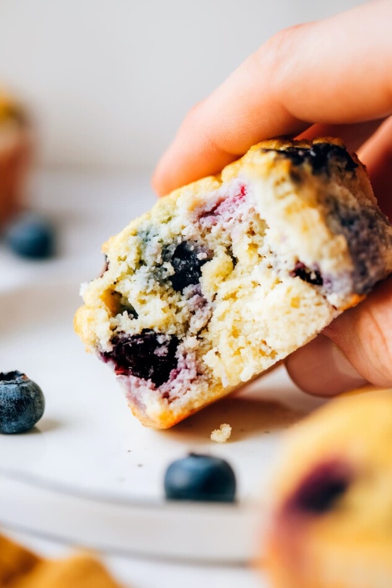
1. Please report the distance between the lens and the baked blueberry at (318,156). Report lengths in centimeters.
The baked blueberry at (318,156) has a depth from the camera of 21.4 centimeters.
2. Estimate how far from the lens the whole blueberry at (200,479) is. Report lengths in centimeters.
Relative to the camera, the whole blueberry at (200,479) sits at a depth of 19.7 centimeters.
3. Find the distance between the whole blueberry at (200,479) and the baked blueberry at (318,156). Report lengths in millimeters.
A straight line from the whole blueberry at (200,479) to the baked blueberry at (318,156) would be 68 millimeters long.
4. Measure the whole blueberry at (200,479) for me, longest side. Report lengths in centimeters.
From one end to the other, the whole blueberry at (200,479) is roughly 1.3 centimeters.
